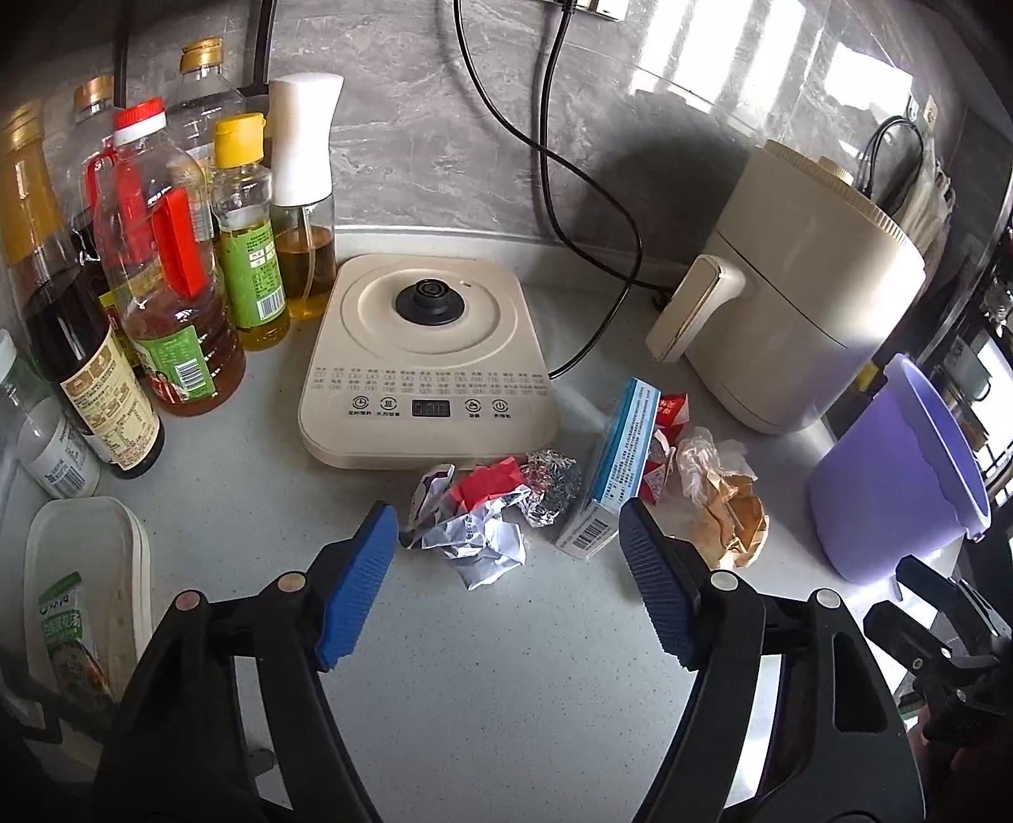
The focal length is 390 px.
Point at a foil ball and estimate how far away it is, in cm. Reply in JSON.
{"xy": [553, 485], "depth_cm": 20.8}
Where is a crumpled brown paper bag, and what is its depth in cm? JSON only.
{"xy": [727, 506], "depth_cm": 23.1}
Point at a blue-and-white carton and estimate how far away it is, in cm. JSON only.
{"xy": [612, 468], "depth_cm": 19.5}
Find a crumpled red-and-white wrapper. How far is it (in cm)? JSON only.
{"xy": [471, 523], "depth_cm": 17.2}
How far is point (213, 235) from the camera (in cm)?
19.9
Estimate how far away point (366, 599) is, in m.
0.085
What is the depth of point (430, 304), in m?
0.291
